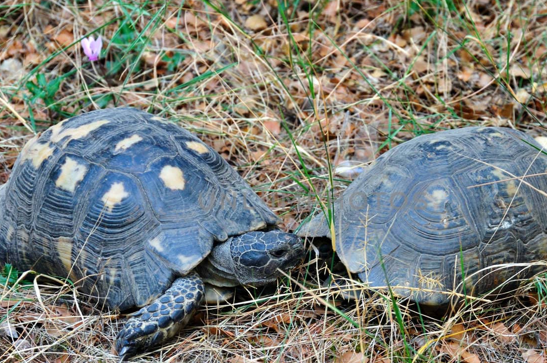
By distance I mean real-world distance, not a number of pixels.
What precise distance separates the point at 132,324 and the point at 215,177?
966 millimetres

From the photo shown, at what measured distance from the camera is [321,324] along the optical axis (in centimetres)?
345

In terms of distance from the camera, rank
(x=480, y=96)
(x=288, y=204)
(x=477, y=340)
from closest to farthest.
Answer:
1. (x=477, y=340)
2. (x=288, y=204)
3. (x=480, y=96)

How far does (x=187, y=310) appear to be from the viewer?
3.33 meters

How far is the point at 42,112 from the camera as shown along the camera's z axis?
497 centimetres

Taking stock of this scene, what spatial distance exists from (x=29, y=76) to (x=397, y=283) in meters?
3.16

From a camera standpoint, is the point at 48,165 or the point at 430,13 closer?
the point at 48,165

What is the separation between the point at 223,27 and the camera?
541cm

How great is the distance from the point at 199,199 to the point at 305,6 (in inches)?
110

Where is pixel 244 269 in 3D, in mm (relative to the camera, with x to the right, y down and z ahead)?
(-153, 466, 3496)

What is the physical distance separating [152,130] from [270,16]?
7.38 ft

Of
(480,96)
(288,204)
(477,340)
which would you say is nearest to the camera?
(477,340)

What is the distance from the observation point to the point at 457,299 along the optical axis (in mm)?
3361

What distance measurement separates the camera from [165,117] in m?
4.79

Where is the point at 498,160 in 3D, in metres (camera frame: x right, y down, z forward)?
(1.25, -0.12, 3.58)

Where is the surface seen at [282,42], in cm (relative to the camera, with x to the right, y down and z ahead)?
(7, -114, 544)

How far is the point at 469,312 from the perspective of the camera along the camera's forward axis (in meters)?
3.50

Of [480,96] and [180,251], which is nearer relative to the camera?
[180,251]

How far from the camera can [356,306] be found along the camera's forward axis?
10.8ft

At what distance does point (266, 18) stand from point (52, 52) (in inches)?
70.1

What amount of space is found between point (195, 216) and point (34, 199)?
3.10 feet

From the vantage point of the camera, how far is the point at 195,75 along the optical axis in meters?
5.16
